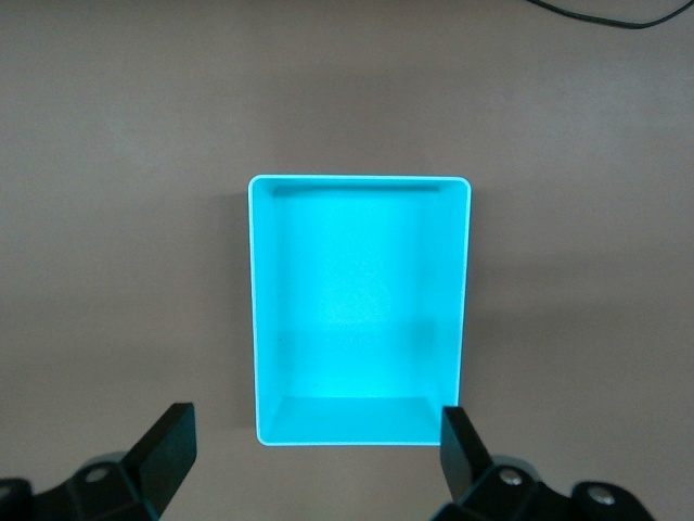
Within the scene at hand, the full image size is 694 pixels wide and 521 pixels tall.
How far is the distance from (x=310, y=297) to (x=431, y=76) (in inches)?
12.74

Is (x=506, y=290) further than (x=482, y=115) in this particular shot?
Yes

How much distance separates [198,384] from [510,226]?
0.479 metres

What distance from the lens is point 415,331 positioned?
1.877 feet

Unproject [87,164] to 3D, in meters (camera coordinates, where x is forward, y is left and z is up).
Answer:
(0.538, 0.340, 0.126)

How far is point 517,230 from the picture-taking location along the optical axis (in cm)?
55.8

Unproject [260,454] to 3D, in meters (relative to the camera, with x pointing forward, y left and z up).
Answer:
(0.603, 0.128, -0.277)

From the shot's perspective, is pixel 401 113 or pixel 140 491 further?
pixel 401 113

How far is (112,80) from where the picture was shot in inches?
20.59

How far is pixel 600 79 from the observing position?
20.84 inches

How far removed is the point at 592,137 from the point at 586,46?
0.369 feet

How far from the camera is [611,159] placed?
21.45 inches

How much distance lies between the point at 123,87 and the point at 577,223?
0.614m

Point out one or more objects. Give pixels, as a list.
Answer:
- bin [252,304]

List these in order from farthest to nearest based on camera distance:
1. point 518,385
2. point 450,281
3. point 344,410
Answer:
point 518,385
point 344,410
point 450,281

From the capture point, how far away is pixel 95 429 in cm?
59.4

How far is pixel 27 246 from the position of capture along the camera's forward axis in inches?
21.78

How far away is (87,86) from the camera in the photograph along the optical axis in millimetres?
523
